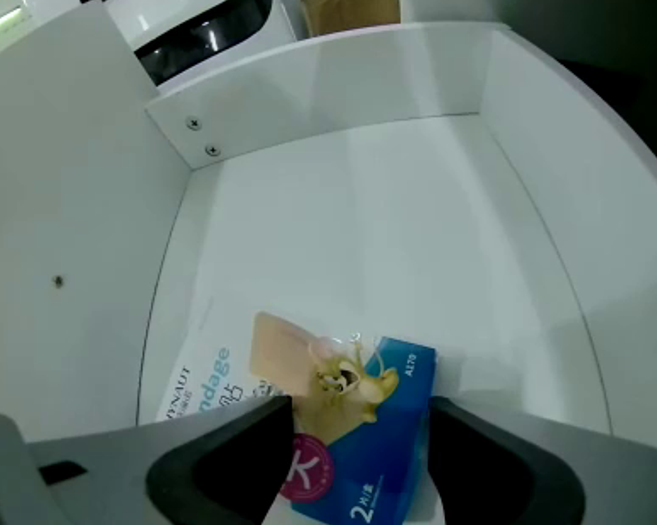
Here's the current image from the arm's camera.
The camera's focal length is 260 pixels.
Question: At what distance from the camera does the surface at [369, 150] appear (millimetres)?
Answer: From the viewpoint of this photo, the surface at [369, 150] is 193 mm away.

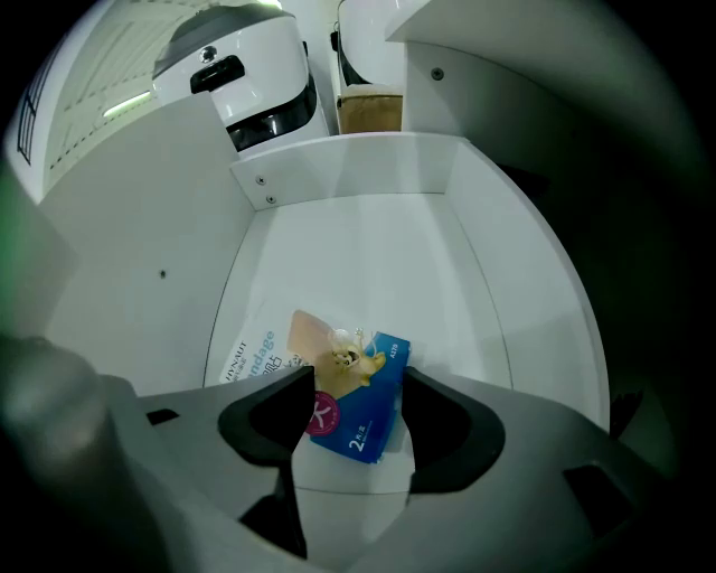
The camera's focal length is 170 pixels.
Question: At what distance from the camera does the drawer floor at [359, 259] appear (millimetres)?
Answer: From the viewpoint of this photo, the drawer floor at [359, 259] is 169 mm away.

